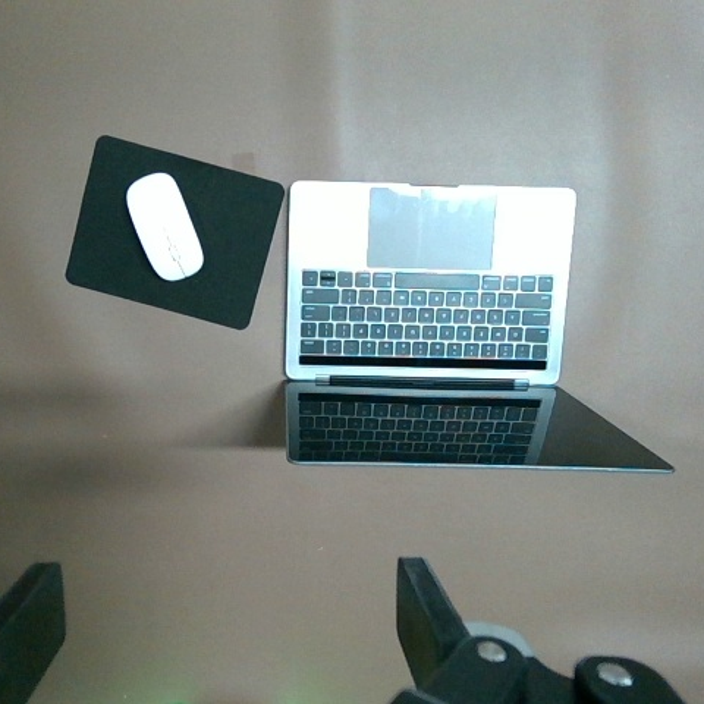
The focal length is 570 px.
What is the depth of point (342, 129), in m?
0.595
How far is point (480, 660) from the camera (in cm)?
10.2
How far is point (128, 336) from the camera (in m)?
0.628
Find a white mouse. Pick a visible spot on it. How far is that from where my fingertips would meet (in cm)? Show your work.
Where the fingertips would meet: pixel (232, 573), depth ≈ 16.4 cm
White mouse: pixel (157, 209), depth ≈ 58.9 cm
Ahead = object depth - fingertip depth = 58.9 - 16.4 = 42.5 cm
Right of the fingertips ≈ -10.5 cm
Down from the fingertips ≈ -21.7 cm
Straight-line distance = sqrt(ahead^2 + right^2 + down^2) = sqrt(42.5^2 + (-10.5)^2 + (-21.7)^2) = 48.9 cm
